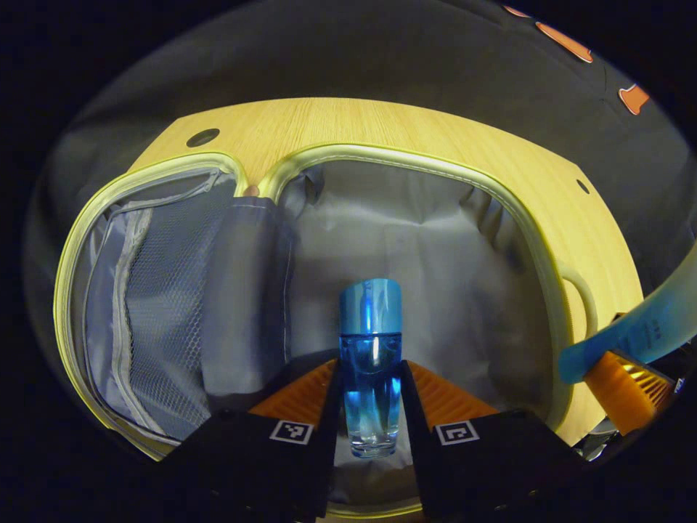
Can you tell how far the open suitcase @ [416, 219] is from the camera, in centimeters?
The open suitcase @ [416, 219] sits 22.2 centimeters from the camera.
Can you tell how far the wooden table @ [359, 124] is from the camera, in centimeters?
The wooden table @ [359, 124] sits 31.5 centimeters from the camera.
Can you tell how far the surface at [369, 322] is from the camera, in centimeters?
The surface at [369, 322] sits 12.6 centimeters from the camera.
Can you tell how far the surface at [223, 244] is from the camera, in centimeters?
The surface at [223, 244] sits 12.1 centimeters from the camera.
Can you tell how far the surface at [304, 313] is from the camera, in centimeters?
The surface at [304, 313] sits 17.0 centimeters from the camera.
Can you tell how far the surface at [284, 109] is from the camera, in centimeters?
The surface at [284, 109] sits 32.1 centimeters from the camera.
